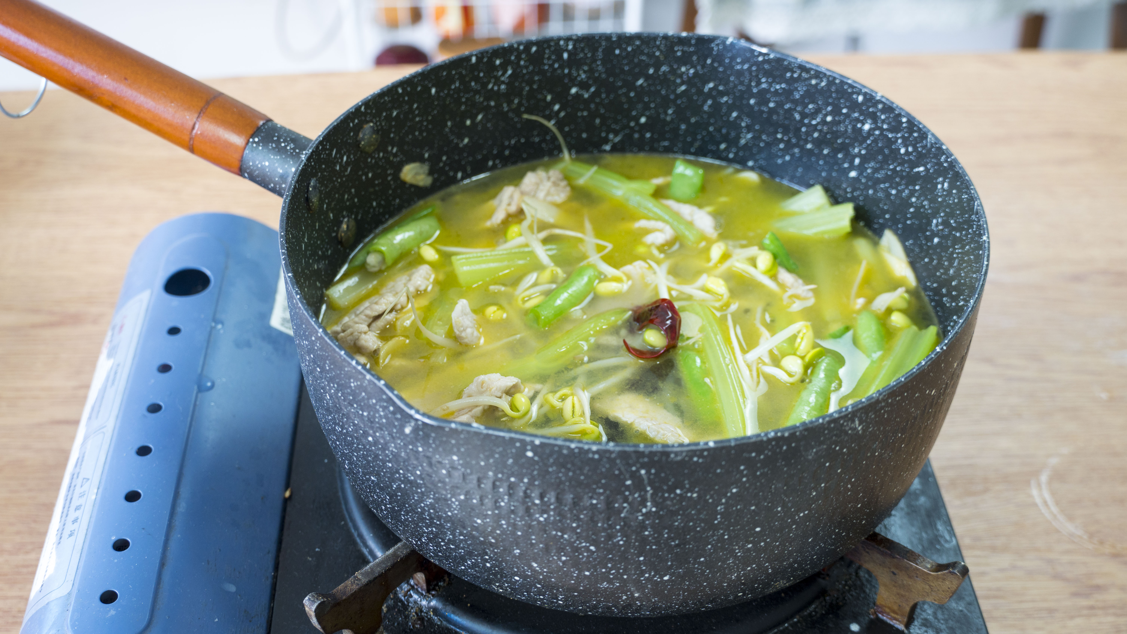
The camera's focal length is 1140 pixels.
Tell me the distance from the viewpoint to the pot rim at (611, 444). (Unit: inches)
Somewhere near 11.6 in.
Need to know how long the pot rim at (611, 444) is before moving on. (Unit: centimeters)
19.1 cm.
